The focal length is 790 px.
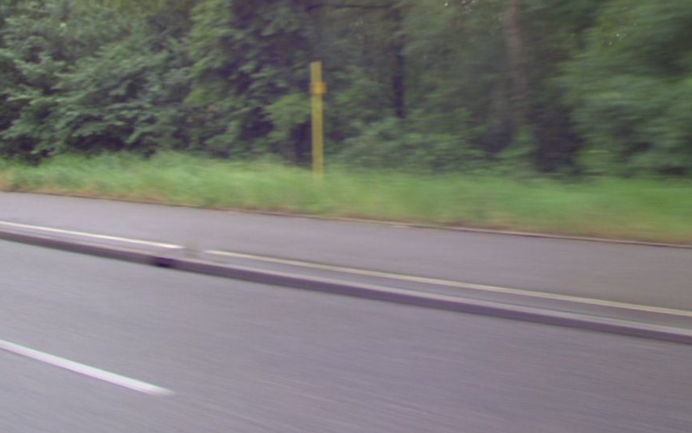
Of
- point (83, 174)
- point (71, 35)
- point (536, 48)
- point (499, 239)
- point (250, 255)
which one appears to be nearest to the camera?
point (250, 255)

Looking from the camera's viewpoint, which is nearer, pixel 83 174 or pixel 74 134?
pixel 83 174

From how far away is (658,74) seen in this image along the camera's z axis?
437 inches

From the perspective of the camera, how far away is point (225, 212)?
1300 cm

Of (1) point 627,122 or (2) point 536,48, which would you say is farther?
(2) point 536,48

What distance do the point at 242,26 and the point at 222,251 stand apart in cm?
1053

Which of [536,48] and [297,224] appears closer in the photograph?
[297,224]

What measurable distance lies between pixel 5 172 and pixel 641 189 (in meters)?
17.0

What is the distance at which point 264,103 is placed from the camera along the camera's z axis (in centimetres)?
1830

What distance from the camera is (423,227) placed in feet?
34.8

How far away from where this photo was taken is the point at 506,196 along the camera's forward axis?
34.7ft

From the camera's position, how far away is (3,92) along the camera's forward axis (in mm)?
22333

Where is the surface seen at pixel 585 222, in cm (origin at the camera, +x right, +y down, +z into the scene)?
(279, 5, 958)

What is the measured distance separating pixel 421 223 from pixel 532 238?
64.0 inches

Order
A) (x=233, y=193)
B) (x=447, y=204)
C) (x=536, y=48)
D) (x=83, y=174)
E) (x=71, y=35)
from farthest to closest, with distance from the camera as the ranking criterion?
1. (x=71, y=35)
2. (x=83, y=174)
3. (x=536, y=48)
4. (x=233, y=193)
5. (x=447, y=204)

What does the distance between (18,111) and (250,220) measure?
13.4 m

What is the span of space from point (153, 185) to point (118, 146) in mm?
6737

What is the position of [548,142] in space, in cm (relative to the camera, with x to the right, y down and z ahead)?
(389, -142, 1559)

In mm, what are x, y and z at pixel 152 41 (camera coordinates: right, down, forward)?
(-6867, -5983, 27279)

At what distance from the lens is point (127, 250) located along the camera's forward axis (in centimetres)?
991

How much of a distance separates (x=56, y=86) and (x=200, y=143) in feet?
14.9

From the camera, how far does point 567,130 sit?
592 inches

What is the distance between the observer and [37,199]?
53.7ft
